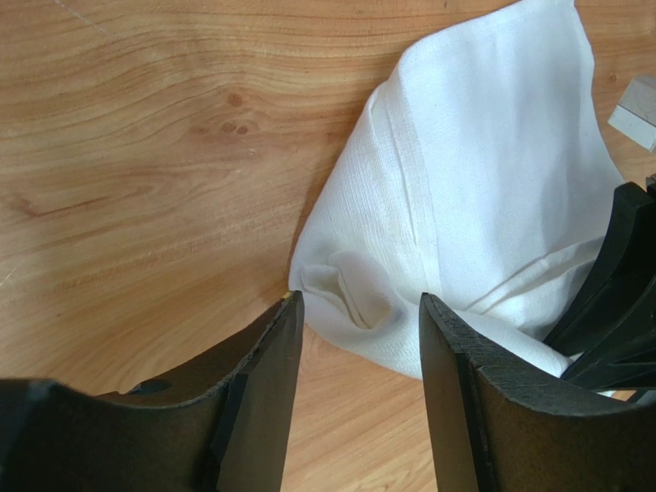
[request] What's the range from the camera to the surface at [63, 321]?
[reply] About 6.0 in
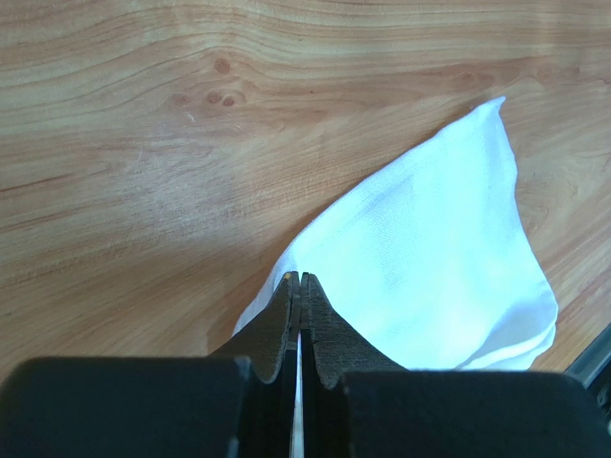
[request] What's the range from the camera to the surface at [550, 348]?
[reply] About 13.7 in
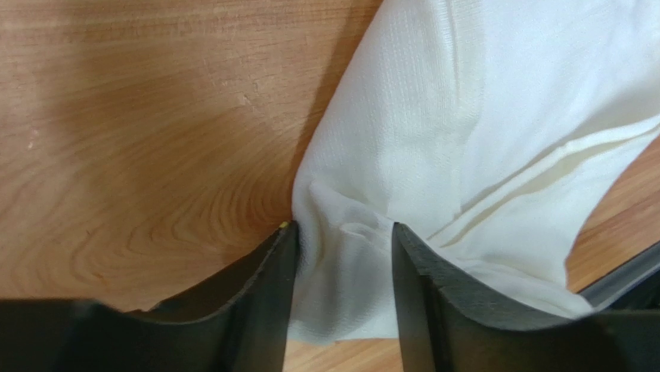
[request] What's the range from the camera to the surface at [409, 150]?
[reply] About 6.3 in
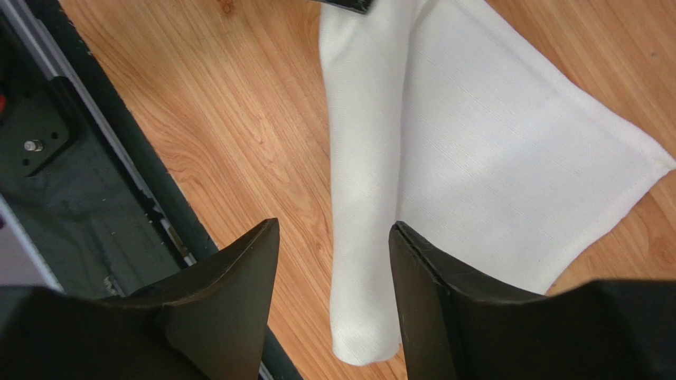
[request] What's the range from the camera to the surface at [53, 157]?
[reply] About 11.3 in
